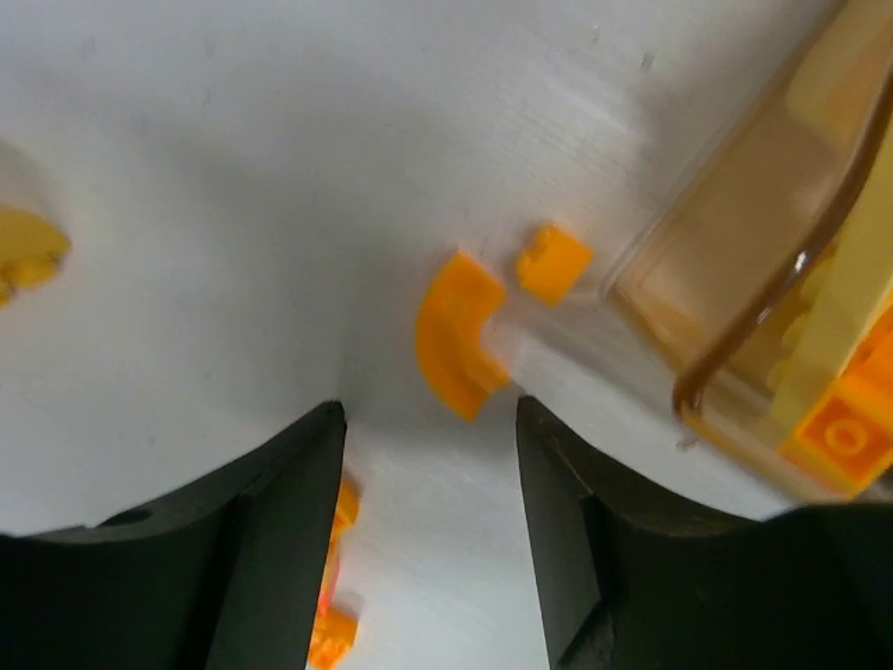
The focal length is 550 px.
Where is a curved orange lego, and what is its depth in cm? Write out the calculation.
Pixel: (466, 293)
Endpoints: (457, 253), (465, 417)
Span in the image = sqrt((465 - 457)^2 + (417 - 253)^2) = 164 px
Actual span: about 4.3 cm
Distance from the camera = focal length * actual span / span in the image = 550 * 4.3 / 164 = 14.4 cm
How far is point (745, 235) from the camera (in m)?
0.134
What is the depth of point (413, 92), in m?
0.128
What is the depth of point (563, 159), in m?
0.131
